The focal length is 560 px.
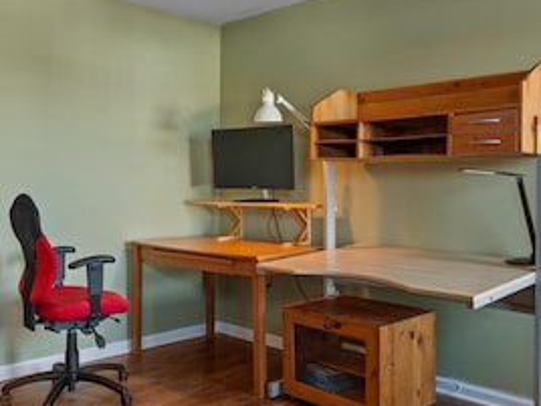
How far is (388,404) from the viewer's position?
106 inches

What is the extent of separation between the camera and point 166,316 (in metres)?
4.11

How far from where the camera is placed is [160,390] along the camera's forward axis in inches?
125

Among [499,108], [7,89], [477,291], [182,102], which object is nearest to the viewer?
[477,291]

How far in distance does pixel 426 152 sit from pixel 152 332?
2.30 m

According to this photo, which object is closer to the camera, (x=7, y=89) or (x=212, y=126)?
(x=7, y=89)

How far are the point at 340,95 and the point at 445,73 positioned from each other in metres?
0.60

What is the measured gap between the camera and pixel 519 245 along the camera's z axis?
115 inches

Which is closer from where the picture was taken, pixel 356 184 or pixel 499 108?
pixel 499 108

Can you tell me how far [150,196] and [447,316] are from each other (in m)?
2.18

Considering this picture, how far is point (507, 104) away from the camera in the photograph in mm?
2833

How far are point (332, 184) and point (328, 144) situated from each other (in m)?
0.28

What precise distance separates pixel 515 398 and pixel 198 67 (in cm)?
311

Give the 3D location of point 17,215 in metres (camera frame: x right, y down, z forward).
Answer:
(-1.31, 0.06, 2.85)

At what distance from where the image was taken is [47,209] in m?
3.51

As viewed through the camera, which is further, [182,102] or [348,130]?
[182,102]

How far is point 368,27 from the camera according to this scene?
353cm

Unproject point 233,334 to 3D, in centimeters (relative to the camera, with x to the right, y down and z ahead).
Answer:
(-30, 102, 437)

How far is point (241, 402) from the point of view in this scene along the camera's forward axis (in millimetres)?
3012

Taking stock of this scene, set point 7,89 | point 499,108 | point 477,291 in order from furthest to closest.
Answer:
point 7,89
point 499,108
point 477,291

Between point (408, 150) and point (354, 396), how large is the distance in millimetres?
1409

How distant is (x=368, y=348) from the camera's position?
106 inches

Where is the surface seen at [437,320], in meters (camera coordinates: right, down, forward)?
(0.95, 0.67, 3.23)
